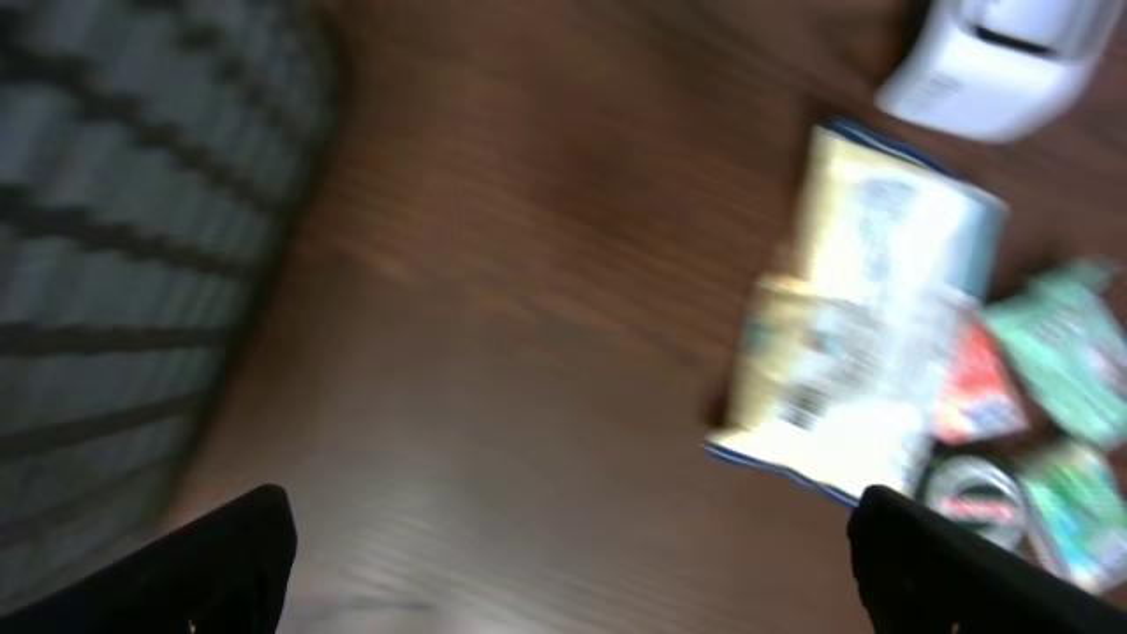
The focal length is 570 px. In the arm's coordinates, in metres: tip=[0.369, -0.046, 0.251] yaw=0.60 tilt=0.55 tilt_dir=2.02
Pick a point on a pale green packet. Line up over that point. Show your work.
Pale green packet: at (1053, 326)
Where the gripper would land: (527, 410)
Gap right in the picture ≈ 0.312 m
Gap up in the picture ≈ 0.053 m
Picture right, in the arm's axes = (cos(yaw), sin(yaw)) = (cos(0.60), sin(0.60)) = (0.825, 0.565)
Picture up, in the arm's axes = (-sin(yaw), cos(yaw)) = (-0.565, 0.825)
Move = gap right × picture right + gap up × picture up = 0.312 × (0.825, 0.565) + 0.053 × (-0.565, 0.825) = (0.227, 0.220) m
Target = tip + move = (0.369, -0.046) + (0.227, 0.220) = (0.596, 0.174) m
Length of the move = √(0.227² + 0.220²) = 0.316 m
Already lined up (within 0.02 m)? 0.316 ≥ 0.02, so no
